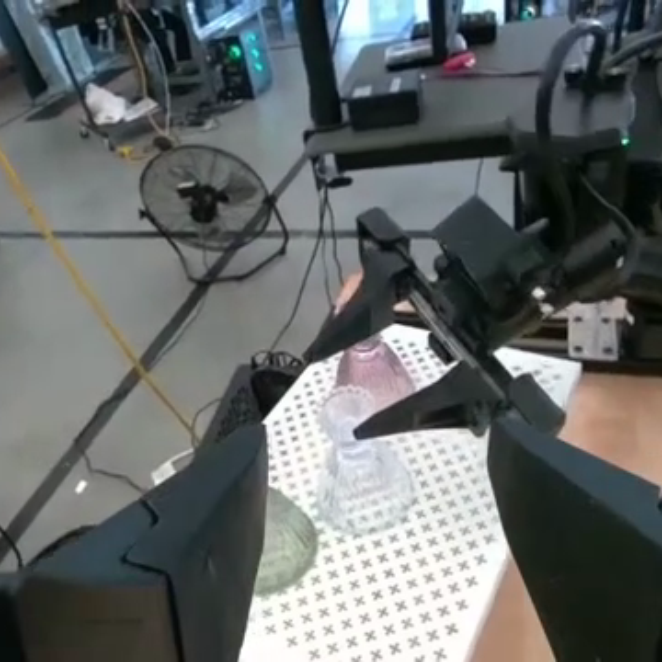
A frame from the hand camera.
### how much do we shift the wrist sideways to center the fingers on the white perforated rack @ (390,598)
Right by 3.2 centimeters

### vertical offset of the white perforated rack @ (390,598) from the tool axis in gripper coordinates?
Down by 21.6 centimeters

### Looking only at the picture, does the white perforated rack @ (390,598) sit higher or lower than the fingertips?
Lower

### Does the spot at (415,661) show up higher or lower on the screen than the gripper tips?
Lower

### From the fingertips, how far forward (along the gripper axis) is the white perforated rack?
Approx. 18.7 centimeters

